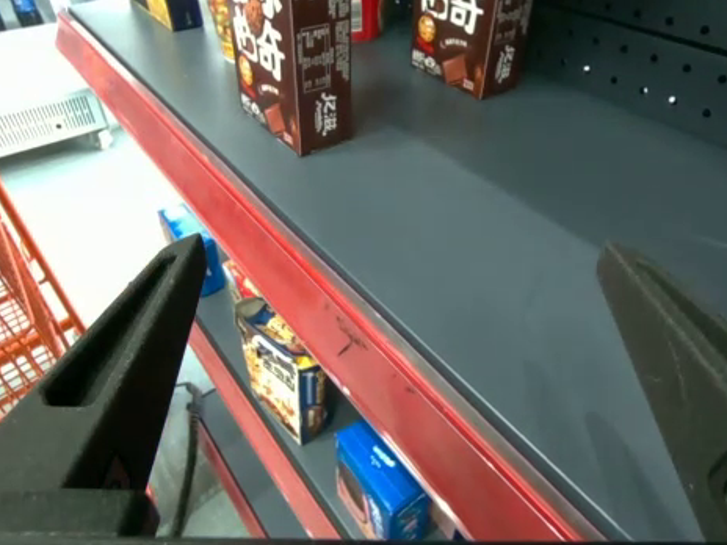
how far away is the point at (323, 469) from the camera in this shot 562 millimetres
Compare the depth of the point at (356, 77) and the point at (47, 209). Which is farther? the point at (47, 209)
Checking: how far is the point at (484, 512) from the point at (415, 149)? 255 millimetres
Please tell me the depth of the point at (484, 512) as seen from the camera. 228 millimetres
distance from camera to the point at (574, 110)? 426 millimetres
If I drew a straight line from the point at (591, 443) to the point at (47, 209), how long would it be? 1788 millimetres
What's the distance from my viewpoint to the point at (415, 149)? 387 millimetres
